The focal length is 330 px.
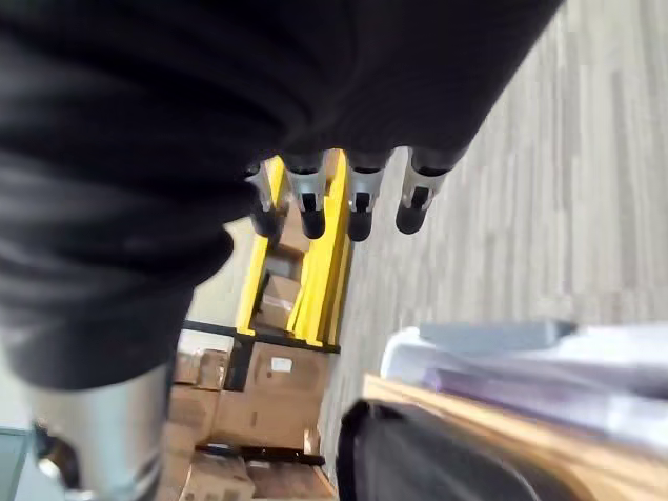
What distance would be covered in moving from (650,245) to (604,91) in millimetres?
425

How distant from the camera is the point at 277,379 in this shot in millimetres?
1848

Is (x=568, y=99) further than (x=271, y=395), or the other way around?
(x=271, y=395)

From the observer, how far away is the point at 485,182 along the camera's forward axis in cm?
117.3

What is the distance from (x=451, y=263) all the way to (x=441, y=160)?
1.174m

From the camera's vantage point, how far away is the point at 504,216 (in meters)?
1.059

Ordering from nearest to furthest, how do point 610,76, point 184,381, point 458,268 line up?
point 610,76, point 458,268, point 184,381

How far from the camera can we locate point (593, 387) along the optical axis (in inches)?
8.84

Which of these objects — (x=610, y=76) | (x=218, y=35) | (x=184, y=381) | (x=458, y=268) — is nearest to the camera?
(x=218, y=35)

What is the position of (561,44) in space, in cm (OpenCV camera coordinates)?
(65.9, -59.7, 102.4)

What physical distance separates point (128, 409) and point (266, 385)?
6.244 feet

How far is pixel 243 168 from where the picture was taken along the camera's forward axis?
0.067m

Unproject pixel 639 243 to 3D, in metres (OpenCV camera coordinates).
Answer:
(0.632, -0.013, 0.719)

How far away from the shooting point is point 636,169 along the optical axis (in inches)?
29.94

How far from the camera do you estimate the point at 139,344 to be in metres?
0.071

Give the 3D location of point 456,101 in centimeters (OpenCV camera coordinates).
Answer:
(2.8, -3.4, 8.1)

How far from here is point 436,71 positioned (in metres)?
0.070

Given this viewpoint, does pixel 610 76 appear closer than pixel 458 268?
Yes

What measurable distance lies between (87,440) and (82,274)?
0.070 metres

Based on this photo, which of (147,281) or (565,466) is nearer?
(147,281)

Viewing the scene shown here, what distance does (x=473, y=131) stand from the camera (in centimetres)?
9.7

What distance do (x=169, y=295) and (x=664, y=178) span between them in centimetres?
96.7

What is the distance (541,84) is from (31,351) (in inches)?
51.66
